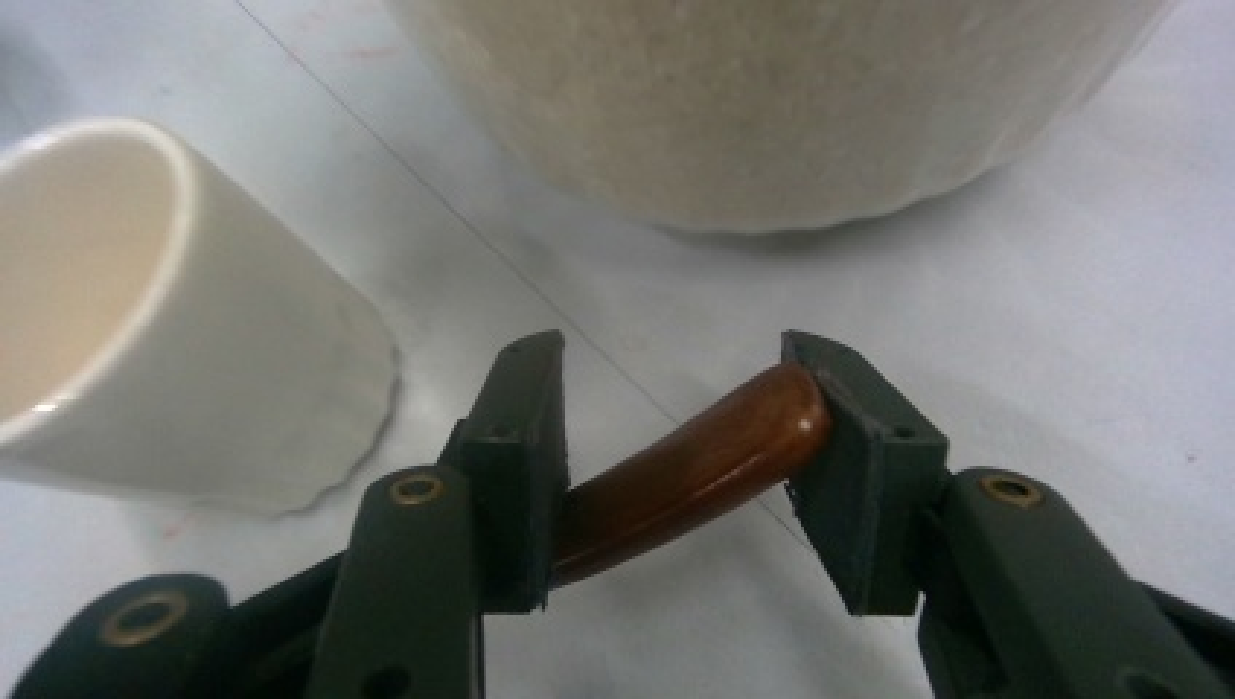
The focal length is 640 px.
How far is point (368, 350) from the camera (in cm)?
14.2
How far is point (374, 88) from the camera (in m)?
0.21
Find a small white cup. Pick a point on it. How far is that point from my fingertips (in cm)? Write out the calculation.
Where the fingertips would meet: pixel (666, 385), depth ≈ 11.2 cm
Small white cup: pixel (199, 374), depth ≈ 10.2 cm
Forward = object depth − fingertip depth = 10.2 − 11.2 = -1.0 cm
Right of the fingertips ≈ -7.6 cm
Down from the fingertips ≈ -0.2 cm
Total distance = √(forward² + right² + down²) = √((-1.0)² + (-7.6)² + (-0.2)²) = 7.7 cm
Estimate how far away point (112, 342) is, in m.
0.09
